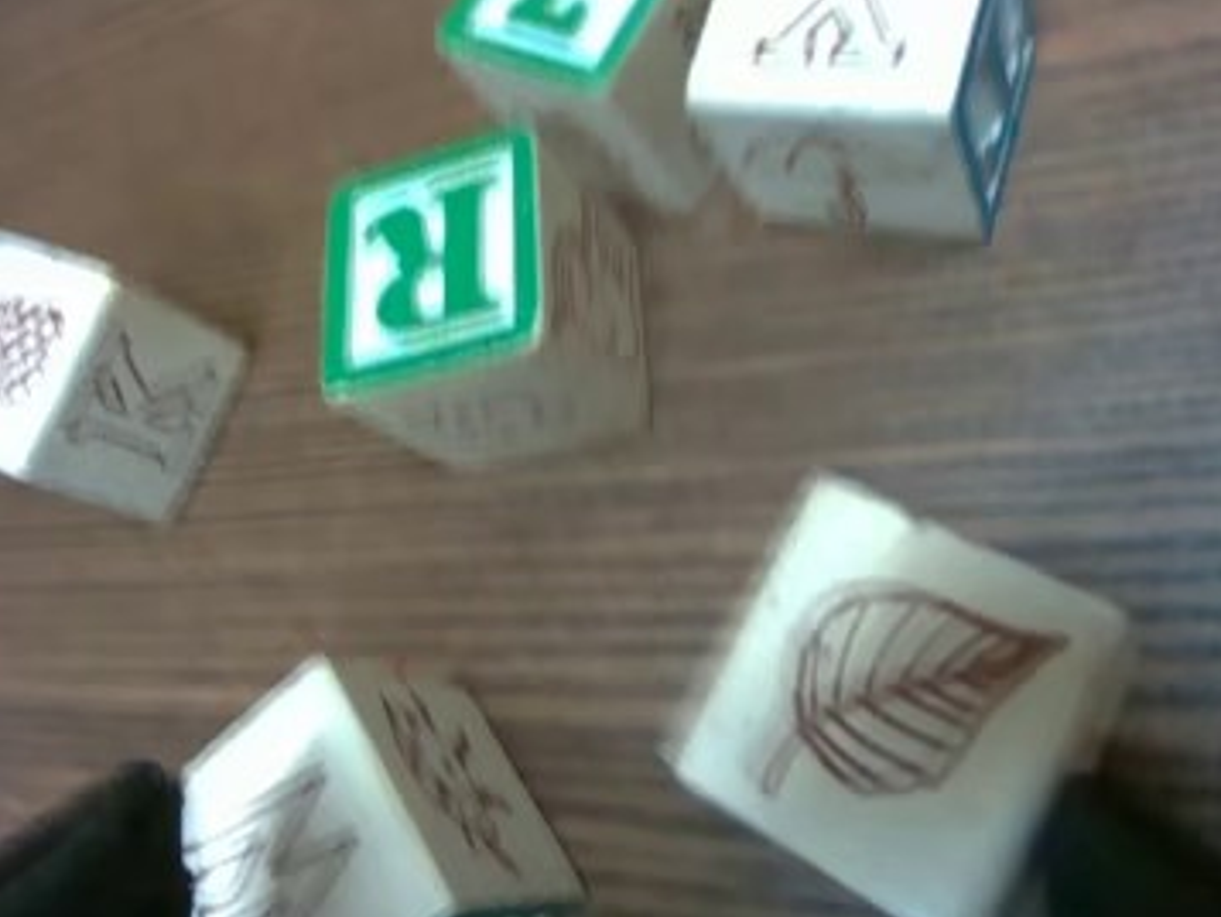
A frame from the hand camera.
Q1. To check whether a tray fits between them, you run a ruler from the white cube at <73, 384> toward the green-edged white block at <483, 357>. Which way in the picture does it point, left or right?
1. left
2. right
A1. 2

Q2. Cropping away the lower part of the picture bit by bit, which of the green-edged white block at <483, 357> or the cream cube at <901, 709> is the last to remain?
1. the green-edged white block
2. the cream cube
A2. 1

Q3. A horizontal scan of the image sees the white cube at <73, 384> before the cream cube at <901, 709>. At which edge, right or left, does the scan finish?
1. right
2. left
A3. 1

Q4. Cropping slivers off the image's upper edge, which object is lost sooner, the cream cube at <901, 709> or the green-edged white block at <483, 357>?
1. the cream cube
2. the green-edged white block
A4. 2

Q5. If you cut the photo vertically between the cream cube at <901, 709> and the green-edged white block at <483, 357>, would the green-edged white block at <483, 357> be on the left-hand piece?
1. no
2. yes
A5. 2

